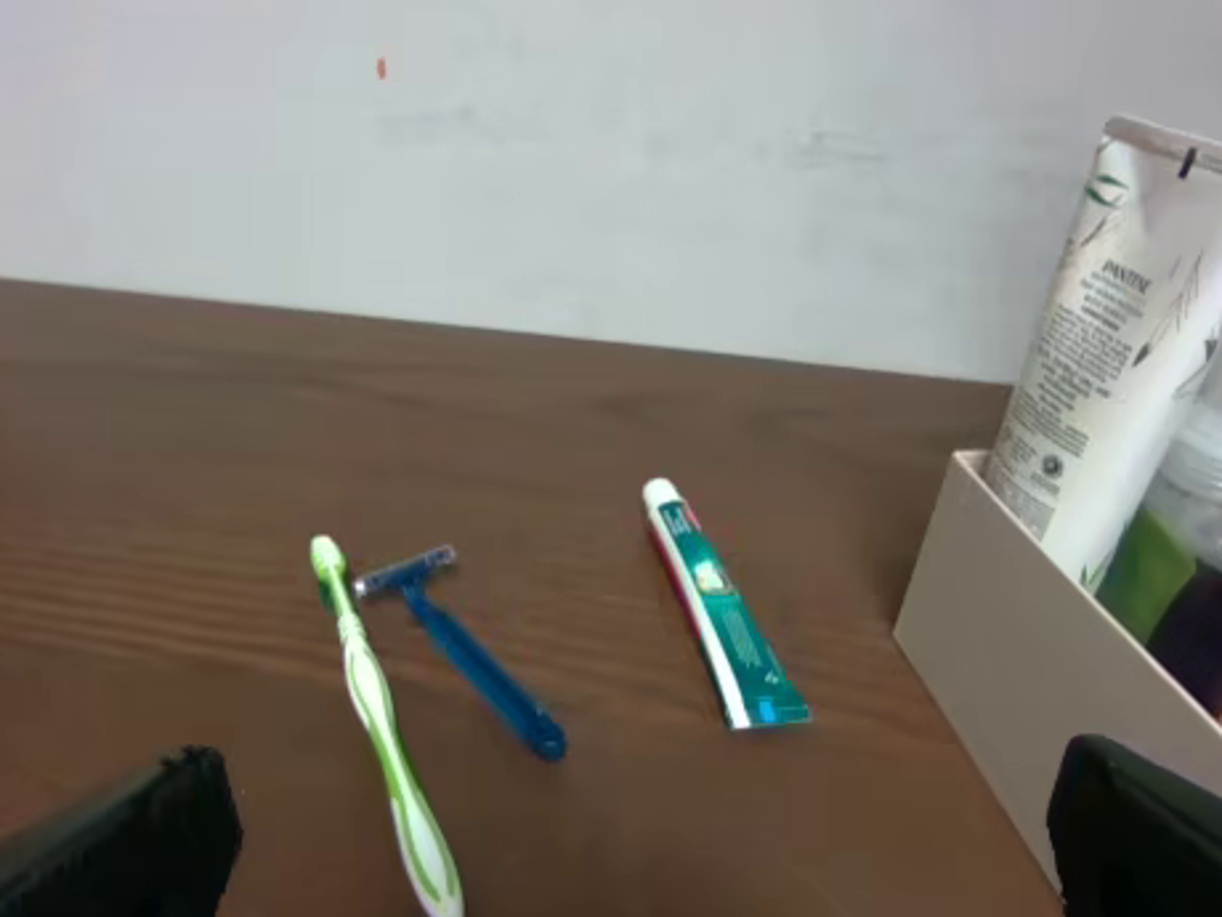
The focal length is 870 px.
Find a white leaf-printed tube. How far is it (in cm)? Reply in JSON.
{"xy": [1191, 200], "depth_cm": 24.6}
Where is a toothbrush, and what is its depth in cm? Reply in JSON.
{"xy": [423, 851], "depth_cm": 25.5}
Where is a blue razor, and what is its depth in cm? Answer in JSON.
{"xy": [407, 575], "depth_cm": 37.3}
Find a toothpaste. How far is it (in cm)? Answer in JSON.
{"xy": [761, 695], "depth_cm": 32.4}
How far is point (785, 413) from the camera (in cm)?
54.7
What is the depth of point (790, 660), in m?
0.355
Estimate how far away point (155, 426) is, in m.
0.472
